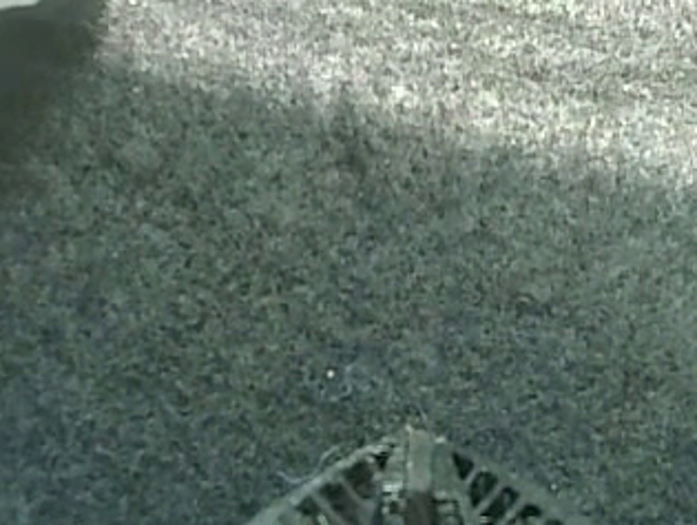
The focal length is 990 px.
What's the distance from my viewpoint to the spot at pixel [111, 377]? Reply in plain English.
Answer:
The camera sees the spot at pixel [111, 377] at a depth of 14.7 centimeters.
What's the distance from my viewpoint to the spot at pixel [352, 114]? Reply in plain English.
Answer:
The camera sees the spot at pixel [352, 114] at a depth of 15.3 centimeters.
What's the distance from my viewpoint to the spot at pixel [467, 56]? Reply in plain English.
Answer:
The camera sees the spot at pixel [467, 56] at a depth of 15.4 centimeters.
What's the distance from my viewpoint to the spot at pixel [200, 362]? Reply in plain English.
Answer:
The camera sees the spot at pixel [200, 362] at a depth of 14.6 centimeters.
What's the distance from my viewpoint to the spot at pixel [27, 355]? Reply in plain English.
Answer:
The camera sees the spot at pixel [27, 355] at a depth of 14.9 centimeters.
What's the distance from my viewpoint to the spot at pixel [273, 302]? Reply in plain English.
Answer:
The camera sees the spot at pixel [273, 302] at a depth of 14.7 centimeters.
